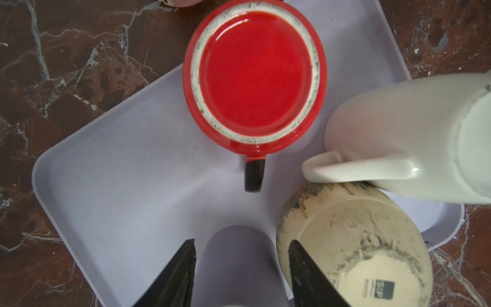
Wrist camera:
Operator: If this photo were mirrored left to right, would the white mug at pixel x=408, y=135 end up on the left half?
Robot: Yes.
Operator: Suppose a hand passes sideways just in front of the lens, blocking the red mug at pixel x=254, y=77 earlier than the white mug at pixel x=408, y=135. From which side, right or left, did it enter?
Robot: Left.
